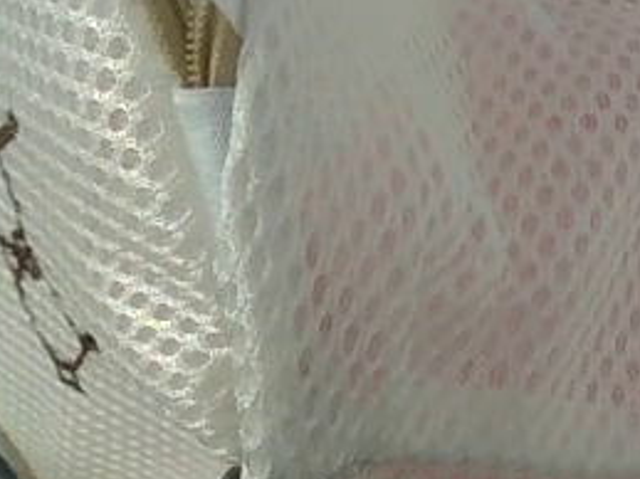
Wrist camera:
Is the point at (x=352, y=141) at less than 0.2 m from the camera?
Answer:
Yes
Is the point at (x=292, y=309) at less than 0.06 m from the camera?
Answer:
No
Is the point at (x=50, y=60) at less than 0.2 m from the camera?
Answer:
Yes
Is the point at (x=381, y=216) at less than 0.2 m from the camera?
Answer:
Yes
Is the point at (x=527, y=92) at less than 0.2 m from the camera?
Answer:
Yes
